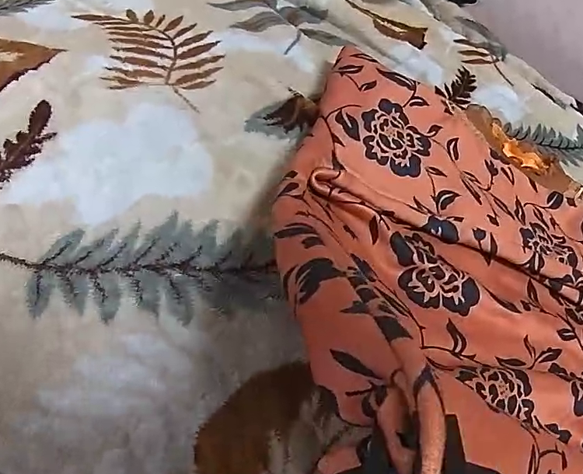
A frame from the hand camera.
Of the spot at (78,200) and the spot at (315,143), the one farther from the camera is the spot at (315,143).
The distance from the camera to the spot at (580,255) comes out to 15.5in.
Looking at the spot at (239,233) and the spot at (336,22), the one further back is the spot at (336,22).
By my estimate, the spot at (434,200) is 14.6in from the camera.
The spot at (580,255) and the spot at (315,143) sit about 10.7in from each other.
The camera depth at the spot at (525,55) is 26.4in.
